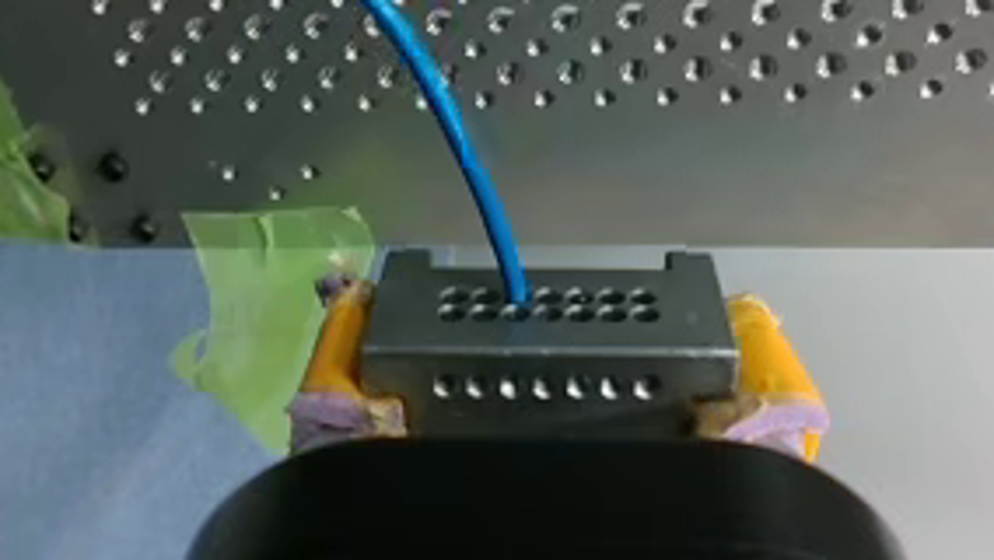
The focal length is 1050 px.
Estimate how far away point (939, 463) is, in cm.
57.7
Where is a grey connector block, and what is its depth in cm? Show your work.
Position in the image: (544, 330)
Opposite edges: (365, 340), (733, 345)
Apparent size = sqrt((733 - 365)**2 + (345 - 340)**2) = 368 px
Real size ~ 4.4 cm
Distance from the camera = focal length * real size / apparent size = 1050 * 4.4 / 368 = 12.6 cm
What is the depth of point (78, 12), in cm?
34.4
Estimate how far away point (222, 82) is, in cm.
35.9
